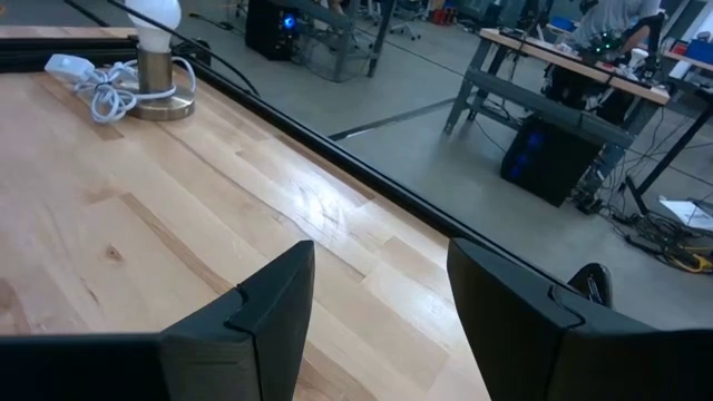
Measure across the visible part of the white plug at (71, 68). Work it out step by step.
Actual size: about 5.4 cm
Edge pixels: (49, 61), (89, 74)
Apparent size = sqrt((89 - 49)^2 + (74 - 61)^2) = 42 px
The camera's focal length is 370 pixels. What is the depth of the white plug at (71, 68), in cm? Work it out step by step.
Depth = focal length * actual size / apparent size = 370 * 5.4 / 42 = 47.6 cm
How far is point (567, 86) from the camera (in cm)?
240.9
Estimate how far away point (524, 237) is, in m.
2.063
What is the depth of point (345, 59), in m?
3.288
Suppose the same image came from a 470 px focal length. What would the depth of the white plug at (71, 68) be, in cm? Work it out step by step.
Depth = focal length * actual size / apparent size = 470 * 5.4 / 42 = 60.4 cm
